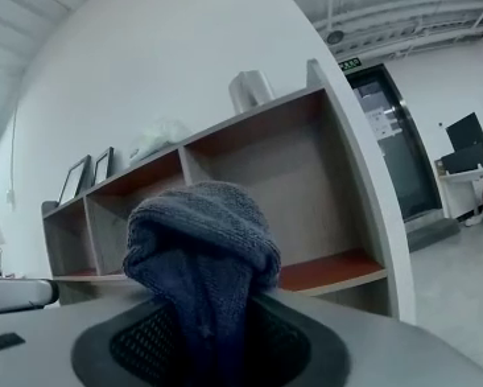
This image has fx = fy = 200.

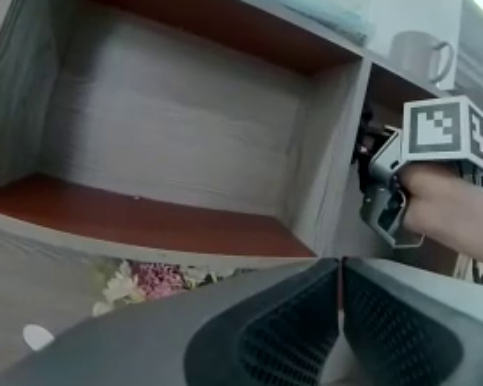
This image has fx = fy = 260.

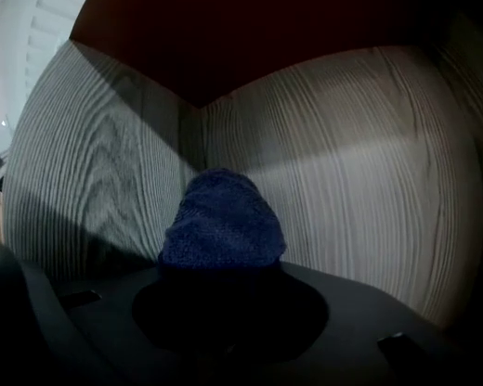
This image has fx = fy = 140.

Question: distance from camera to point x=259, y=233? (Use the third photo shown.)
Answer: About 3.8 inches from the camera.

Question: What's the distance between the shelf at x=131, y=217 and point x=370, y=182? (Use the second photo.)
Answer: It comes to 9.7 inches.

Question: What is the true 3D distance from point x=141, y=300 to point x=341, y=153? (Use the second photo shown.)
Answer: approx 9.5 inches

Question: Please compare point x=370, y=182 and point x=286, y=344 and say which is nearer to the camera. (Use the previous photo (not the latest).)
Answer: Point x=286, y=344 is nearer.

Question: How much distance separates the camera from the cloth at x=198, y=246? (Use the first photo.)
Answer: About 3.5 inches.

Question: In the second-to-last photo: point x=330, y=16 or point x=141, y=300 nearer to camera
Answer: Point x=330, y=16.

